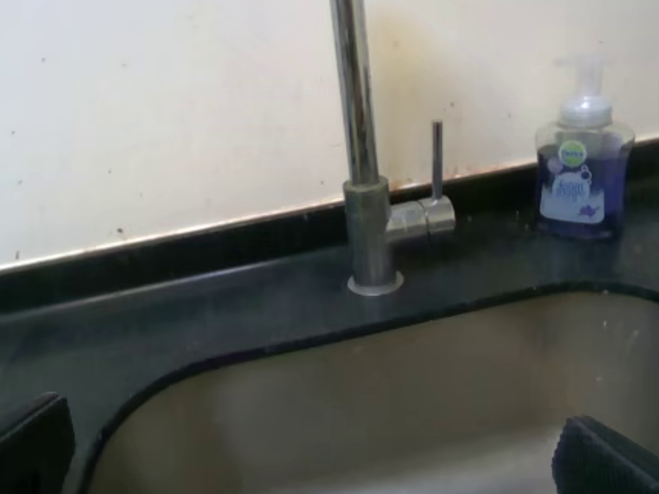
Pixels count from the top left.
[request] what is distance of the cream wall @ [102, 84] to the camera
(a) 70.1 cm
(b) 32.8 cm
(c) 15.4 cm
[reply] (b) 32.8 cm
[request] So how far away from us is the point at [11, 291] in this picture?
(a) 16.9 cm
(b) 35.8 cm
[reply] (b) 35.8 cm
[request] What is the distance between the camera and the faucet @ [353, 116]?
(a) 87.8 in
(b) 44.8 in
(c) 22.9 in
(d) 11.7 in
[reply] (d) 11.7 in
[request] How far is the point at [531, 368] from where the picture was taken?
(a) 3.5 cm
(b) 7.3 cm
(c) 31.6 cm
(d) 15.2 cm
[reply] (c) 31.6 cm
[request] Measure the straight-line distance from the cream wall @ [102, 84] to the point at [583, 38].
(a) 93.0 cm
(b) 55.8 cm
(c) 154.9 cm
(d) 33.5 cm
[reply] (d) 33.5 cm
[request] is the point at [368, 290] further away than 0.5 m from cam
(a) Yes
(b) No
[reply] (b) No
